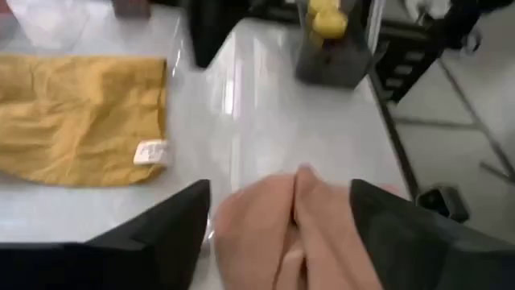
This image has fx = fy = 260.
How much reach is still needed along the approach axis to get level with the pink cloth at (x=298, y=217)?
Roughly 152 millimetres.

